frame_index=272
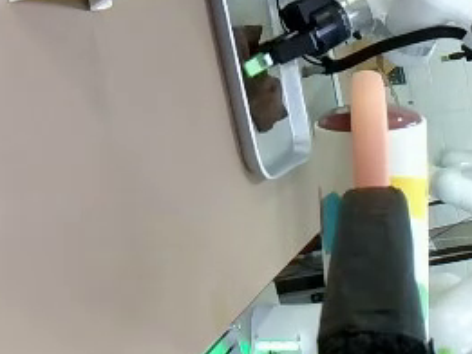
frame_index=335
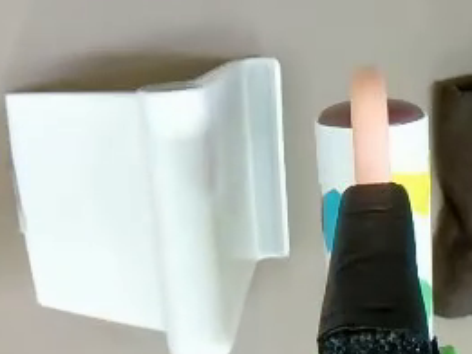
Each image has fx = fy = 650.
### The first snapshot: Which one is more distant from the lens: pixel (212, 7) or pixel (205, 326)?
Pixel (212, 7)

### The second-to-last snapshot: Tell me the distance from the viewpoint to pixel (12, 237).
17 inches

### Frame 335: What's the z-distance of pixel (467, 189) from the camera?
16 inches

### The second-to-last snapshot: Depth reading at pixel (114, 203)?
23 inches

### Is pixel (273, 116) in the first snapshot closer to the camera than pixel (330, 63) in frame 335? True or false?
False

